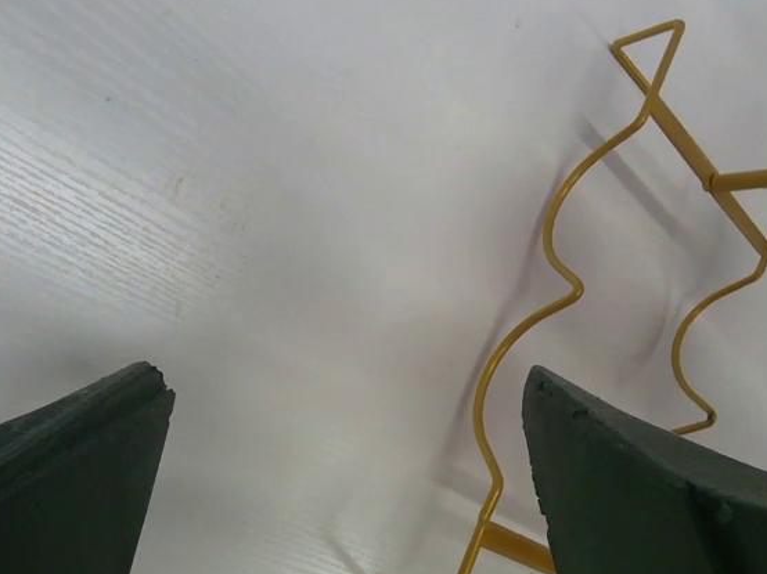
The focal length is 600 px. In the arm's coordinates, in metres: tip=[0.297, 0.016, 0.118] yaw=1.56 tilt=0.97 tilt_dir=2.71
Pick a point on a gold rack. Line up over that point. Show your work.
Gold rack: at (493, 538)
Spot straight below the gripper: (211, 338)
Offset right in the image ≈ 0.160 m
Offset up in the image ≈ -0.120 m
Image right, in the arm's axes = (cos(yaw), sin(yaw)) = (cos(1.56), sin(1.56)) = (0.011, 1.000)
Image up, in the arm's axes = (-sin(yaw), cos(yaw)) = (-1.000, 0.011)
Move = offset right * image right + offset up * image up = 0.160 * (0.011, 1.000) + (-0.120) * (-1.000, 0.011) = (0.122, 0.159) m
New position = tip + move = (0.297, 0.016) + (0.122, 0.159) = (0.419, 0.175) m
Length of the move = sqrt(0.122^2 + 0.159^2) = 0.200 m
Already lined up (within 0.02 m)? 0.200 >= 0.02, so no
